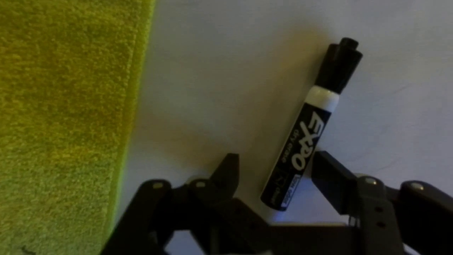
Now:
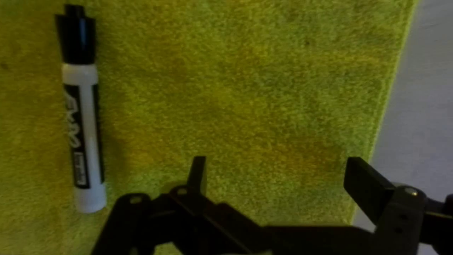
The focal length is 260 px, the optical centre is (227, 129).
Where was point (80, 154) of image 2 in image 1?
out of view
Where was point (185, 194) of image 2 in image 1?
on the gripper
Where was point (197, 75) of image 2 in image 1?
out of view
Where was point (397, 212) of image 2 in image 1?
on the gripper
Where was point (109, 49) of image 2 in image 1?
out of view
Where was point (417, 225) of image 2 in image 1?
on the gripper
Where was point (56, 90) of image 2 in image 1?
out of view
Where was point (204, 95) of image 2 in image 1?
out of view
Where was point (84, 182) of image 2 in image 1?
out of view
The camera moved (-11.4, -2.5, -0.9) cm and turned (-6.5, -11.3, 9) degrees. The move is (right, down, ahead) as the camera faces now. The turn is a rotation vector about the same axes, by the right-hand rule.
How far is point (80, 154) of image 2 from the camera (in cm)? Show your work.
Same point in image 1: out of view, so can't triangulate
Estimated depth ≈ 15.7 cm
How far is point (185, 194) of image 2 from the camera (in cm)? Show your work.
Same point in image 1: it moves with the camera, so can't triangulate
Estimated depth ≈ 11.3 cm
